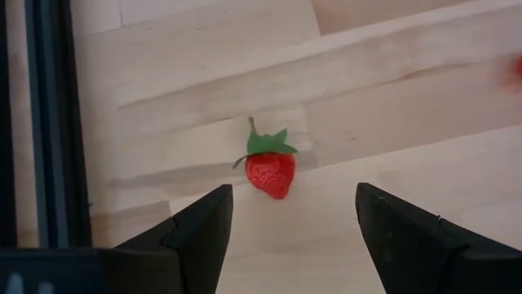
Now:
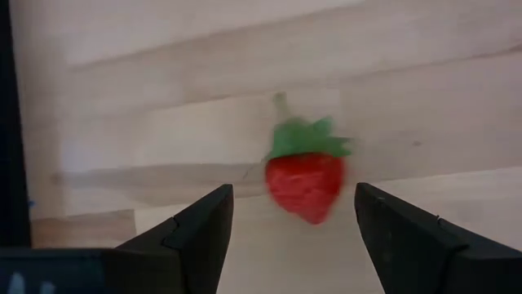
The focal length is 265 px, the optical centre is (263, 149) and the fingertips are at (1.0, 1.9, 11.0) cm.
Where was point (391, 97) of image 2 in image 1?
[335, 111]
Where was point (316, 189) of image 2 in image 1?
[278, 176]
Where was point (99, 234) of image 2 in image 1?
[143, 221]
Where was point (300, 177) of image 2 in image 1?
[266, 169]
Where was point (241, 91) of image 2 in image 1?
[237, 114]
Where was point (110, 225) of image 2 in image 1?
[151, 214]
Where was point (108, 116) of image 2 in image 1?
[147, 136]
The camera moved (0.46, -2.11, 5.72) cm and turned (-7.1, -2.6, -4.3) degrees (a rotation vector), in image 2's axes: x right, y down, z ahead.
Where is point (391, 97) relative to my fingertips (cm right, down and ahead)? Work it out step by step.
Match in image 1: (335, 111)
Lens distortion: small
Without the rotation = (335, 111) rotated by (7.1, 2.6, 4.3) degrees = (354, 82)
Shift in x = 354 - 391 = -37 px
Pixels from centre = 354 - 263 = 91 px
Depth = (focal length * move right - pixels from centre * move ahead) / shift = (265 * 0.46 - 91 * 5.72) / (-37) = (121.9 - 520.52) / (-37) = -398.62 / (-37) = 10.8 cm
Right of the camera = (x - centre x) * depth / focal length = (391 - 263) * 10.8 / 265 = 5.2 cm
Down from the camera = (y - centre y) * depth / focal length = (97 - 149) * 10.8 / 265 = -2.1 cm
Offset = (right, down, depth) - fingertips = (5.2, -2.1, 10.8) - (1.0, 1.9, 11.0) = (4.2, -4.0, -0.2) cm
Between the fingers? no
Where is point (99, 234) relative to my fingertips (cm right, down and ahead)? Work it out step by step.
Match in image 1: (143, 221)
Lens distortion: small
Without the rotation = (143, 221) rotated by (7.1, 2.6, 4.3) degrees = (156, 177)
Shift in x = 156 - 99 = 57 px
Pixels from centre = 156 - 263 = -107 px
Depth = (focal length * move right - pixels from centre * move ahead) / shift = (265 * 0.46 - (-107) * 5.72) / 57 = (121.9 - (-612.04)) / 57 = 733.94 / 57 = 12.9 cm
Right of the camera = (x - centre x) * depth / focal length = (99 - 263) * 12.9 / 265 = -8.0 cm
Down from the camera = (y - centre y) * depth / focal length = (234 - 149) * 12.9 / 265 = 4.1 cm
Offset = (right, down, depth) - fingertips = (-8.0, 4.1, 12.9) - (1.0, 1.9, 11.0) = (-9.0, 2.2, 1.9) cm
Between the fingers? no
